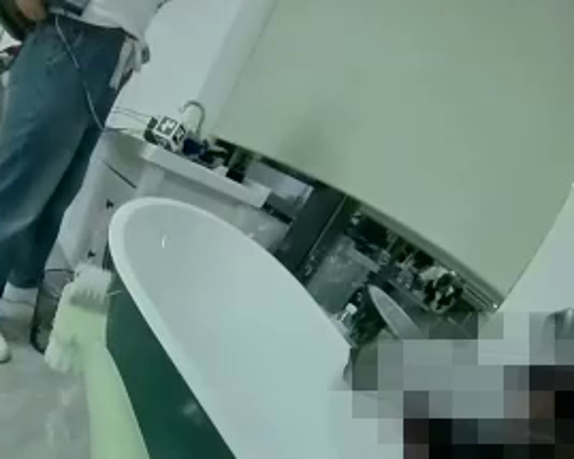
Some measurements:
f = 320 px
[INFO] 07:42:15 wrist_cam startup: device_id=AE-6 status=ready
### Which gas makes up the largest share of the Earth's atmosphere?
Nitrogen

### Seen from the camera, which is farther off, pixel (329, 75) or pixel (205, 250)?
Pixel (329, 75) lies farther out.

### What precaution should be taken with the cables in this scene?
Keep them dry and untangled.

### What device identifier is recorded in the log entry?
The recorded device identifier is AE-6.

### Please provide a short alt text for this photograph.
A tilted indoor view shows a large white basin in front of a counter, with a person standing nearby.

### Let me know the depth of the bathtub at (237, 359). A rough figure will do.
About 38 in from the camera.

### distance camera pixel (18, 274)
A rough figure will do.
It's roughly 36 in from the lens.

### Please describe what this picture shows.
The picture shows a tilted view of a room with a smooth, white-lined basin, a counter with a curved tap, a large pale panel, a partly visible person in blue trousers, and a pixelated area in one corner.

